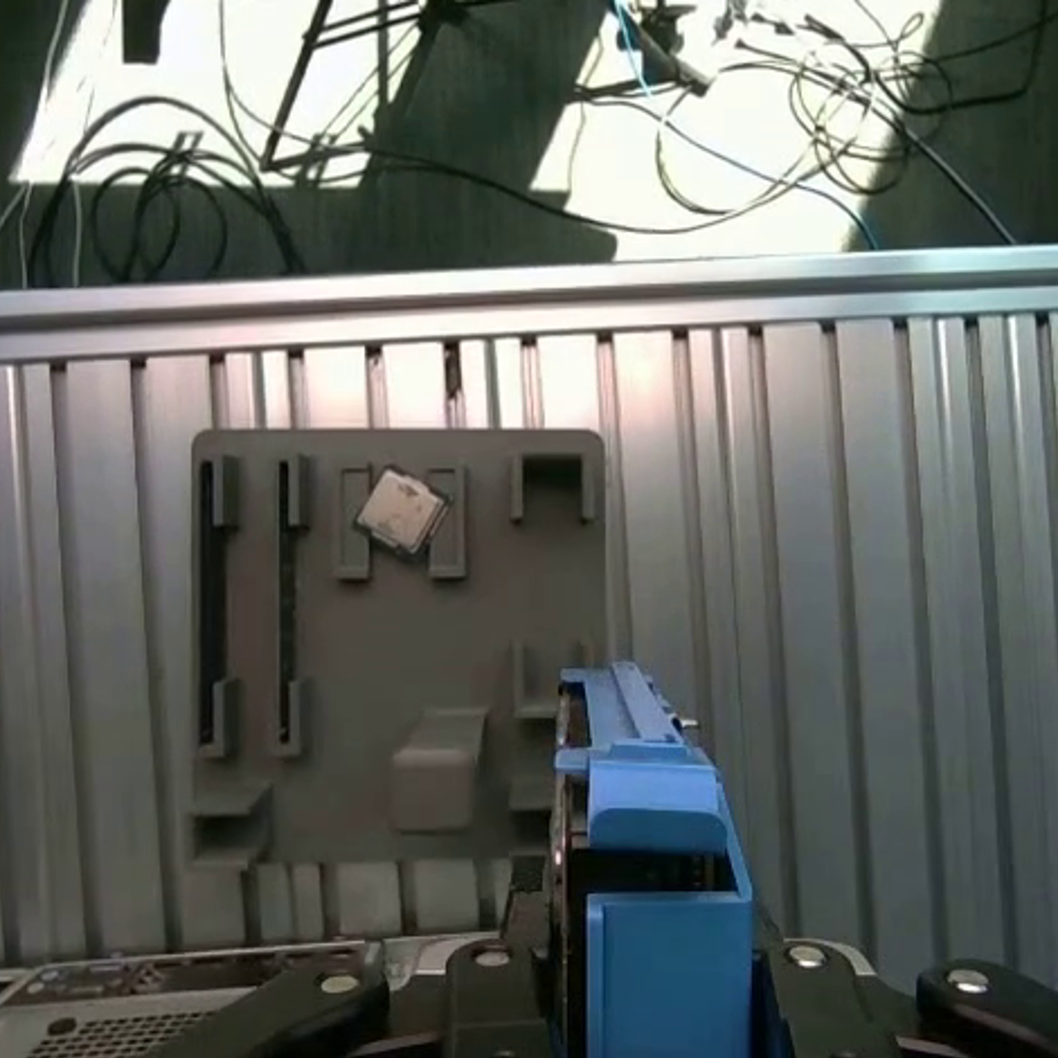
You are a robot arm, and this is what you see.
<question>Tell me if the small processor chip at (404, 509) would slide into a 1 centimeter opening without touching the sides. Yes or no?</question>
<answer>No</answer>
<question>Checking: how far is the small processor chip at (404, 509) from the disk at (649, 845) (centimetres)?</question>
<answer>34.2</answer>
